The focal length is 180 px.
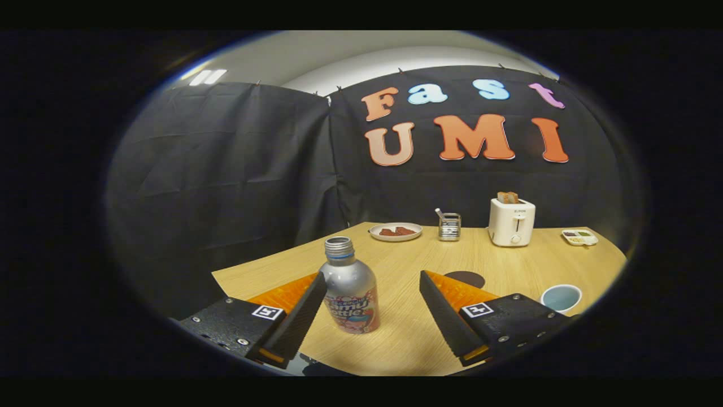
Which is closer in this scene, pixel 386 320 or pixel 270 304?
pixel 270 304

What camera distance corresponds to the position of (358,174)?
4.330 feet

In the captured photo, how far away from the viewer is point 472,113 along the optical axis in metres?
0.73

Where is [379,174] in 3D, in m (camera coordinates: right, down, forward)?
(0.092, -0.277, 1.215)

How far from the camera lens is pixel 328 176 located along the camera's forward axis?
1.38m

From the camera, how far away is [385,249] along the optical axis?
0.63 metres

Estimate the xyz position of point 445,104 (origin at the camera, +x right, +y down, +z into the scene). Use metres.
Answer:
(0.450, -0.690, 0.805)

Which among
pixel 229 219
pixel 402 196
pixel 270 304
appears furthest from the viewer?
pixel 402 196

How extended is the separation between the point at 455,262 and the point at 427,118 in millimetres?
898

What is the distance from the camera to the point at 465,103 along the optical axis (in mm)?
732

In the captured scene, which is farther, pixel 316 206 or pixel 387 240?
pixel 316 206

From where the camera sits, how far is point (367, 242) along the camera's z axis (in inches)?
28.53

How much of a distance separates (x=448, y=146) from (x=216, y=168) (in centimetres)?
129.4

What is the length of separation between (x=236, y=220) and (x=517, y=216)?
130.9 cm

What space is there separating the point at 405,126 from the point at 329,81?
101.1cm

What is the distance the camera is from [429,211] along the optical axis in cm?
103.7

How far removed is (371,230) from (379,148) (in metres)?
0.68

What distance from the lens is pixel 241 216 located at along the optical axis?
0.91 m

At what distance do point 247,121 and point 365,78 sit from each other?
92.1 cm

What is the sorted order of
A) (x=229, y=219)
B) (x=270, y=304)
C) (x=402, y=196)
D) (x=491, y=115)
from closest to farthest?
1. (x=270, y=304)
2. (x=491, y=115)
3. (x=229, y=219)
4. (x=402, y=196)

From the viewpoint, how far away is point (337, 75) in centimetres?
120.4

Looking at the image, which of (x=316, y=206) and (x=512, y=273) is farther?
(x=316, y=206)

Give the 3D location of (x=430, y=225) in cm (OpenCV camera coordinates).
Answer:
(37.6, 9.5, 104.0)
